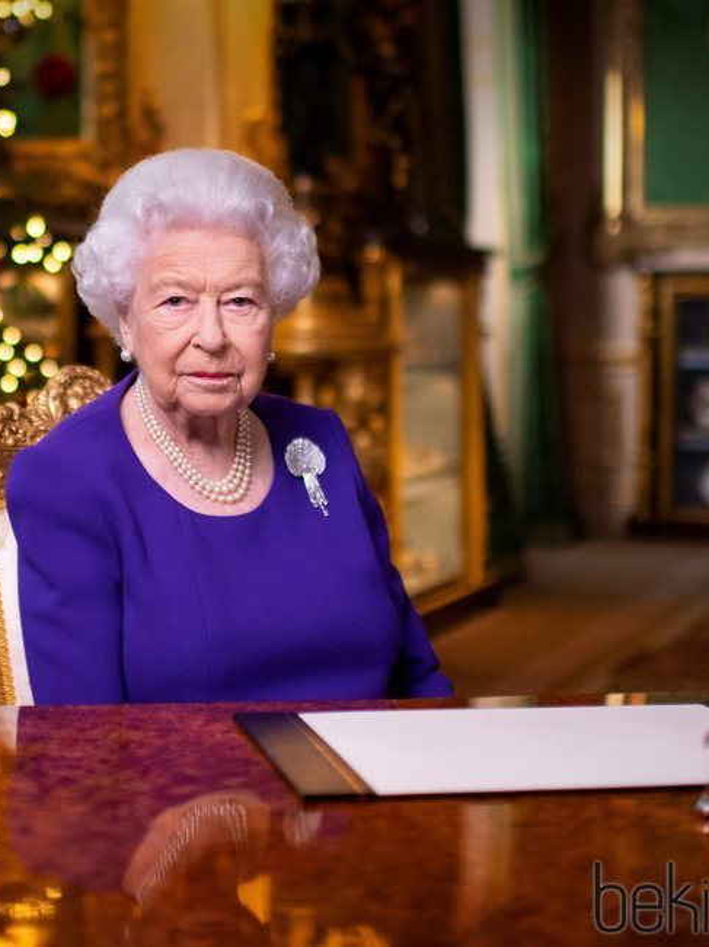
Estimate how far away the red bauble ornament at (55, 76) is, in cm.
502.0
